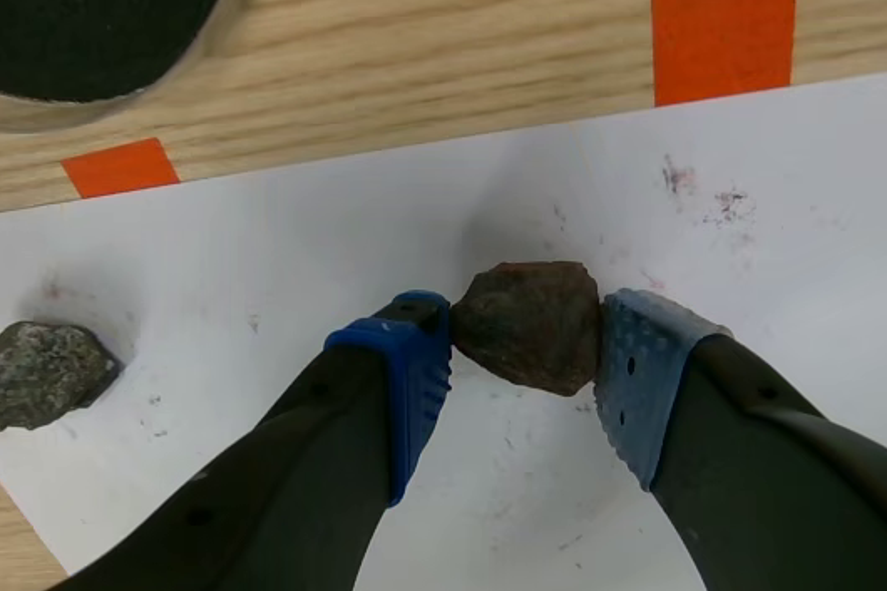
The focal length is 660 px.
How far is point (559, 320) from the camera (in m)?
0.128
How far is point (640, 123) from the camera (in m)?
0.104
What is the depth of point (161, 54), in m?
0.100
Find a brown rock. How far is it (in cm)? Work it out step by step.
Location: (531, 312)
Edges: (451, 328), (599, 328)
Size in the image = 599 - 451 = 148 px
Real size ≈ 3.0 cm
Depth = focal length × real size / size in the image = 660 × 3.0 / 148 = 13.4 cm
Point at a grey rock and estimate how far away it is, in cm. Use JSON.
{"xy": [25, 375], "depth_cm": 12.1}
